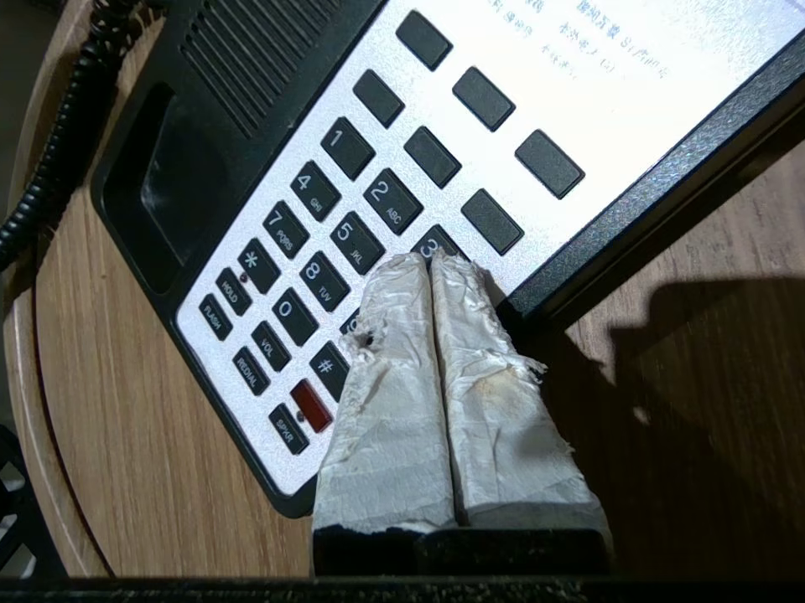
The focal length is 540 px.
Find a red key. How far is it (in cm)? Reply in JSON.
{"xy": [313, 409], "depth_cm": 15.4}
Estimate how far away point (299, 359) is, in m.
0.16
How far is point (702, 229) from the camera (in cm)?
14.1
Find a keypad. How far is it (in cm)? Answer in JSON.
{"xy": [324, 281], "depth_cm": 14.9}
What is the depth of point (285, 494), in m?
0.16
